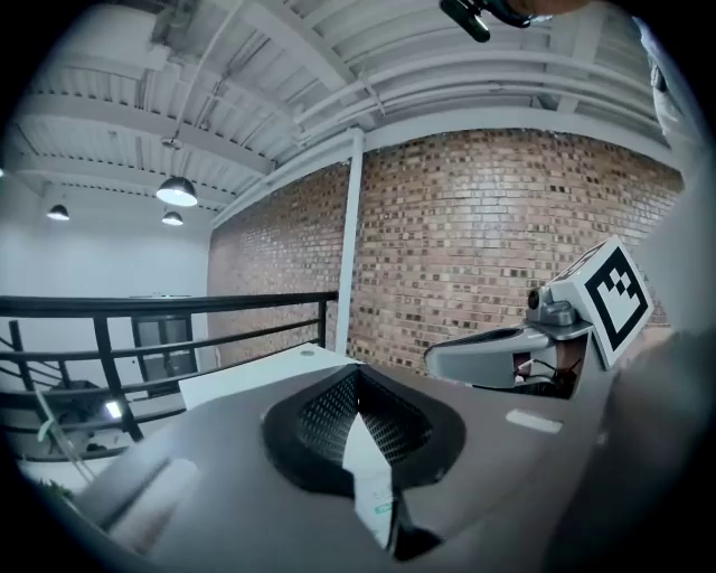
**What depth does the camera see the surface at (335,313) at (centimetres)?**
Approximately 161.4 centimetres.

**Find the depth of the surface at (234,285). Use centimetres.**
About 304.0 centimetres from the camera.

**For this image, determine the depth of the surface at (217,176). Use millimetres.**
It's roughly 2562 millimetres from the lens.

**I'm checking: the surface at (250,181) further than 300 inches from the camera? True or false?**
false

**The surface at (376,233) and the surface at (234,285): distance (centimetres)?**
Roughly 319.2 centimetres in a straight line.

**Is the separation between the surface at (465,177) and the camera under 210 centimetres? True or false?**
true

